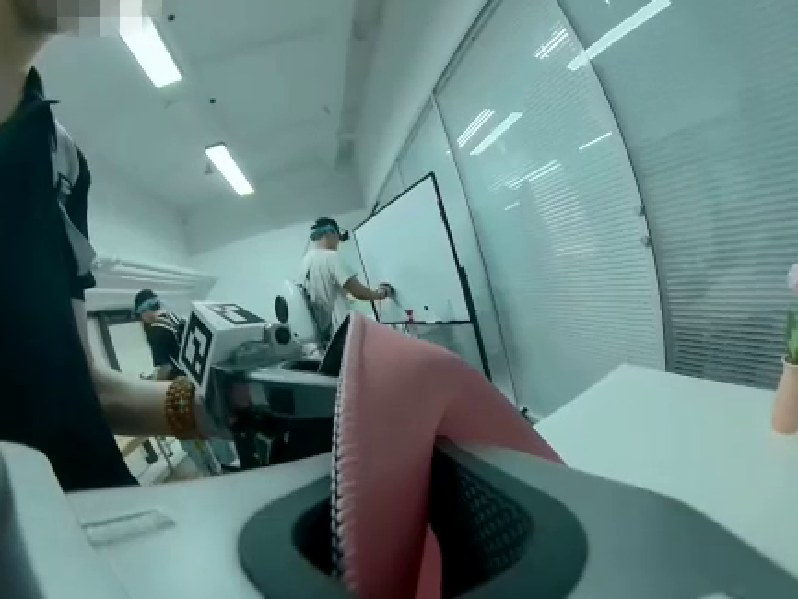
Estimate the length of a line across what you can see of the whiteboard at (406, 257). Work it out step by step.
Real size ≈ 89.7 cm
Endpoints: (392, 200), (423, 320)
Size in the image = √((423 - 392)² + (320 - 200)²) = 124 px
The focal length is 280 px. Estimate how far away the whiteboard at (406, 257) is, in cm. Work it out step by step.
Depth = focal length × real size / size in the image = 280 × 89.7 / 124 = 202.5 cm
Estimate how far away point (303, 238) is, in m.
4.330
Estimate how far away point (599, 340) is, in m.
1.146
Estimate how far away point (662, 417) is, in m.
0.460
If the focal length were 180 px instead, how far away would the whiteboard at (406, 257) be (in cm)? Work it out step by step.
Depth = focal length × real size / size in the image = 180 × 89.7 / 124 = 130.2 cm
